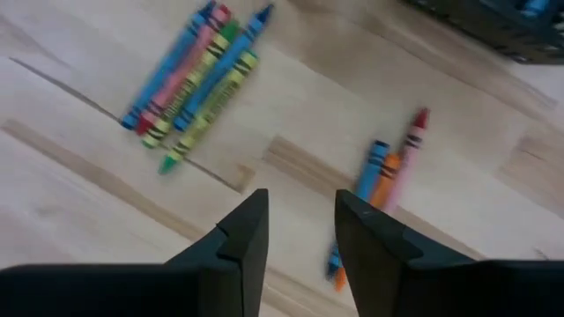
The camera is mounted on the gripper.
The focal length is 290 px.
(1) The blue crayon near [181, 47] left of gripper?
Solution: yes
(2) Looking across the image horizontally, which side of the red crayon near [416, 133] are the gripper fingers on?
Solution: left
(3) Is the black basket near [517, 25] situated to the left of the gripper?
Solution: no
